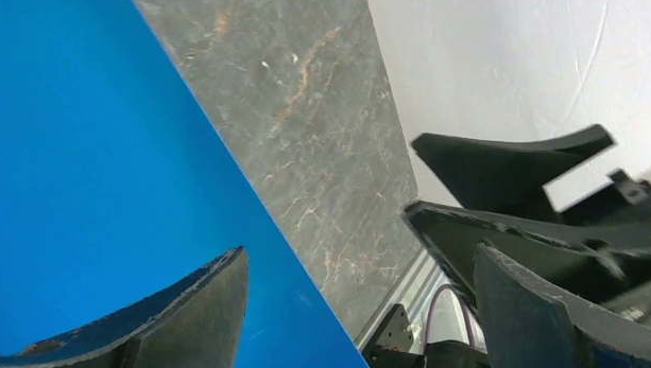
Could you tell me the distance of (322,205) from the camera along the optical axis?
19.91 inches

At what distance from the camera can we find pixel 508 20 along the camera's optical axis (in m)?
0.569

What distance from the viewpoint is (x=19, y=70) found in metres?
0.283

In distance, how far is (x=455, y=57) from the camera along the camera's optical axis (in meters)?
0.625

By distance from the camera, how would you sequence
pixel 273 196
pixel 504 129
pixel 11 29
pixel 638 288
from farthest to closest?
pixel 504 129, pixel 273 196, pixel 11 29, pixel 638 288

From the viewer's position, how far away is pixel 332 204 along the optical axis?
1.706 feet

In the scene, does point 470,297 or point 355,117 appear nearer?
point 470,297

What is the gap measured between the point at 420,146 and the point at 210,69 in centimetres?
20.5

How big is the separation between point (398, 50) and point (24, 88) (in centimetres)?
49.1

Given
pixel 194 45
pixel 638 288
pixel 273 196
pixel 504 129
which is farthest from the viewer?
pixel 504 129

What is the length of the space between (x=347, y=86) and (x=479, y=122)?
216 mm

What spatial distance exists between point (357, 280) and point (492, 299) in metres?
0.434

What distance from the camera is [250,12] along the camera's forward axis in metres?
0.440

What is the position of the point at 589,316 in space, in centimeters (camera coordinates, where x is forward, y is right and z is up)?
(8.4, 5.1, -2.6)

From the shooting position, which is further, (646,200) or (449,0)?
(449,0)

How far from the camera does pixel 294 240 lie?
46.5 centimetres

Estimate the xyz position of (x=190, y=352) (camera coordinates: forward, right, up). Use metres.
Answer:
(0.099, -0.028, -0.036)

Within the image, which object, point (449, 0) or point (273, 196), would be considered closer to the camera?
point (273, 196)

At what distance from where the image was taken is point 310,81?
19.89 inches

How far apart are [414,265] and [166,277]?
413 mm

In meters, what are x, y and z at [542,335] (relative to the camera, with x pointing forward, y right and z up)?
(0.087, 0.043, -0.030)

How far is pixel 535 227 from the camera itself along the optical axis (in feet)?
0.639

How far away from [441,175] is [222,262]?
7.65 inches
